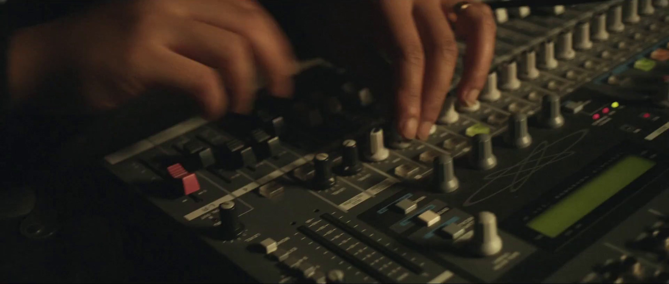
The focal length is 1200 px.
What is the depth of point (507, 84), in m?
0.590
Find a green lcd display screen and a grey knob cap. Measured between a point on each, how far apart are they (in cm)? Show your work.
Green lcd display screen: at (590, 196), depth ≈ 50.2 cm
Grey knob cap: at (486, 235), depth ≈ 46.3 cm
Gap in the image plane ≈ 5.0 cm
Depth gap = 50.2 - 46.3 = 3.9 cm
Distance = √(gap in the image plane² + depth gap²) = √(5.0² + 3.9²) = 6.3 cm
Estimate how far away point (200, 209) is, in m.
0.509
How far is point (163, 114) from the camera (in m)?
0.614
